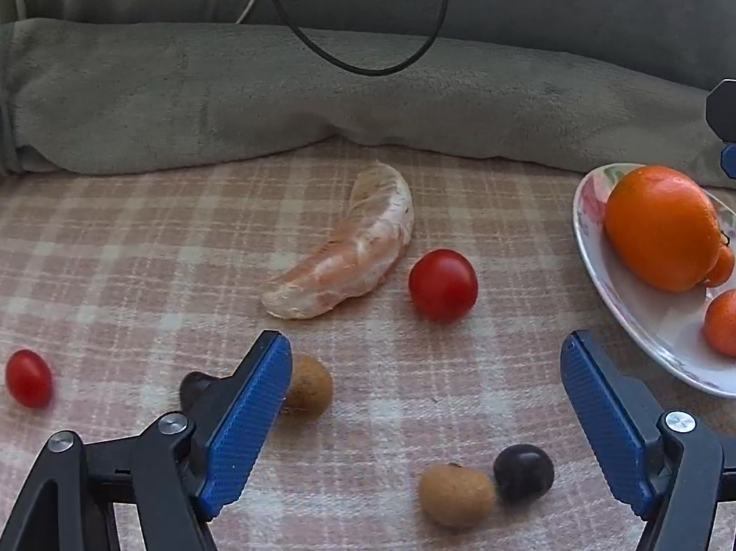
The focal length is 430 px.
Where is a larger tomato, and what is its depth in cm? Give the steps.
Position in the image: (442, 284)
Edges: (430, 250), (456, 320)
Size in the image = sqrt((456 - 430)^2 + (320 - 250)^2) = 75 px
True size: about 3.4 cm
Distance from the camera = focal length * true size / size in the image = 430 * 3.4 / 75 = 19.5 cm
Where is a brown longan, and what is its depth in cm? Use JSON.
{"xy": [456, 495], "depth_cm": 12.4}
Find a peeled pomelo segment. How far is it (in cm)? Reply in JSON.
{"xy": [352, 247], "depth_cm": 19.1}
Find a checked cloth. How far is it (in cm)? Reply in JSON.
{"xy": [122, 247], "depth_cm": 18.5}
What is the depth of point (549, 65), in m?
0.278
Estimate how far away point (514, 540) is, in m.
0.129
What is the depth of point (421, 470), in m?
0.148
